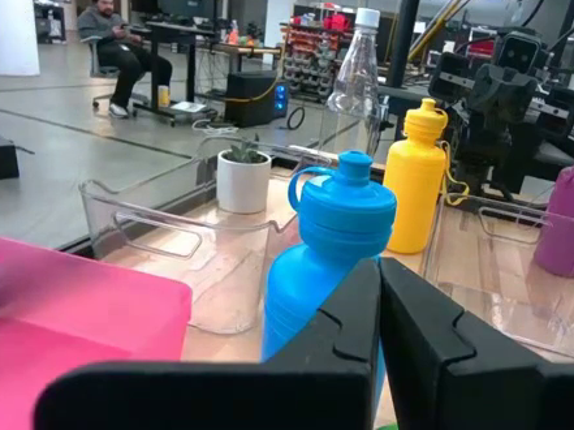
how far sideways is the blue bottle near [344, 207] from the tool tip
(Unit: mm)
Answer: Left: 9 mm
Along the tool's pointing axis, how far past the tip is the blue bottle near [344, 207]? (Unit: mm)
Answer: Roughly 76 mm
